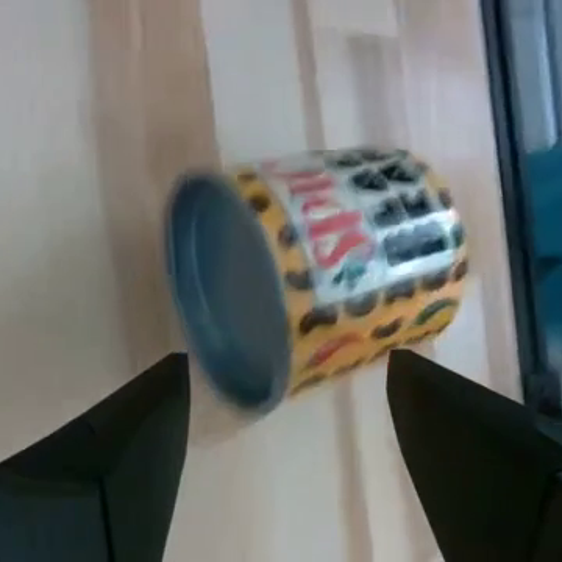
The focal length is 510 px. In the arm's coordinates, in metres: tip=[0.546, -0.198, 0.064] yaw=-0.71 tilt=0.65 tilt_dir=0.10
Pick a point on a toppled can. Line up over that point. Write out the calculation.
Toppled can: pixel (319, 266)
Where the gripper would land: (220, 366)
Gap right in the image ≈ 0.005 m
Gap up in the image ≈ 0.023 m
Image right, in the arm's axes = (cos(yaw), sin(yaw)) = (cos(-0.71), sin(-0.71)) = (0.758, -0.652)
Image up, in the arm's axes = (-sin(yaw), cos(yaw)) = (0.652, 0.758)
Move = gap right × image right + gap up × image up = 0.005 × (0.758, -0.652) + 0.023 × (0.652, 0.758) = (0.019, 0.014) m
Target = tip + move = (0.546, -0.198) + (0.019, 0.014) = (0.565, -0.184) m
Distance to move = √(0.019² + 0.014²) = 0.024 m
Lined up already (within 0.02 m)? 0.024 ≥ 0.02, so no
